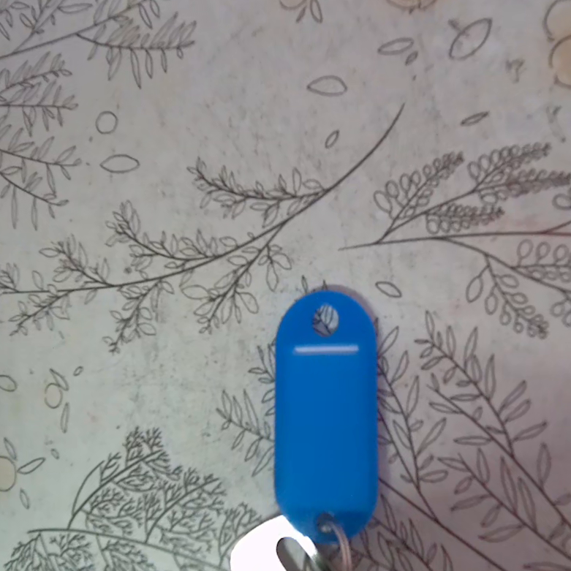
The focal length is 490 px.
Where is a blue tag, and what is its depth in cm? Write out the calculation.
Position in the image: (326, 366)
Edges: (275, 416), (377, 416)
Span in the image = 377 − 275 = 102 px
Real span ≈ 2.1 cm
Depth = focal length × real span / span in the image = 490 × 2.1 / 102 = 10.1 cm
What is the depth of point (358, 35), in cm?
10.8
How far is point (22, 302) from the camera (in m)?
0.132
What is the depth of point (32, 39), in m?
0.134
